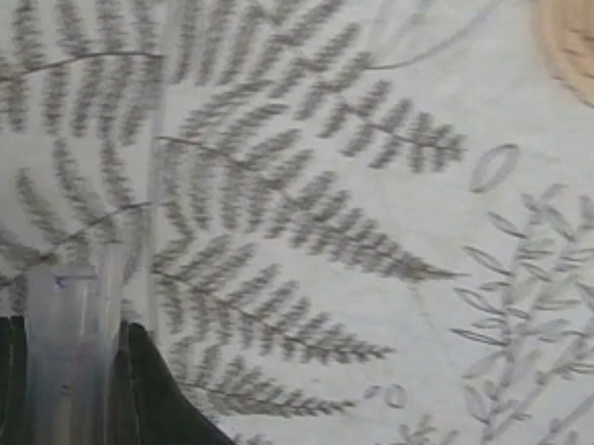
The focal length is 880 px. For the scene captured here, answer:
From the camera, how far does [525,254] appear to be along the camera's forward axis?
0.161 meters

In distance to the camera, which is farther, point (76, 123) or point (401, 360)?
point (401, 360)

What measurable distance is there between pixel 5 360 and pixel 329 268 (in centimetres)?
6.1

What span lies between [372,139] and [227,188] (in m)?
0.024

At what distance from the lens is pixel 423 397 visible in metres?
0.171

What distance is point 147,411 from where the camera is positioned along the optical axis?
10.0 centimetres

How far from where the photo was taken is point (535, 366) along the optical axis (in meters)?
0.172

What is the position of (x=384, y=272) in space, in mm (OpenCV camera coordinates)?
(14, 9, 158)

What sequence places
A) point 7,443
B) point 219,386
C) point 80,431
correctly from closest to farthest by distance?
point 7,443, point 80,431, point 219,386

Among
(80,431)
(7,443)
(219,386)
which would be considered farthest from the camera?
(219,386)

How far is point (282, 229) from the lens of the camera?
0.150m

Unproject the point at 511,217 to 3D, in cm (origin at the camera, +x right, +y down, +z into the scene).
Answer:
(3.4, -0.1, 15.8)

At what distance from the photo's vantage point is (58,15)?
0.128 meters

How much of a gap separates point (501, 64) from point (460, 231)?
29mm

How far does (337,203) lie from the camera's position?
0.492ft

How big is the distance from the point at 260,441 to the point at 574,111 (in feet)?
0.260

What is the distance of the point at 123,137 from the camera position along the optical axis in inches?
5.43

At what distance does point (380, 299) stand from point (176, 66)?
0.055 metres

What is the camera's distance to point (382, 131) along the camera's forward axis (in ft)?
0.480

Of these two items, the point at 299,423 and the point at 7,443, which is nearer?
the point at 7,443

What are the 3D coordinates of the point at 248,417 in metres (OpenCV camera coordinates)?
(-0.010, 0.036, 0.166)

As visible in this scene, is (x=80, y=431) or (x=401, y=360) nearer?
(x=80, y=431)
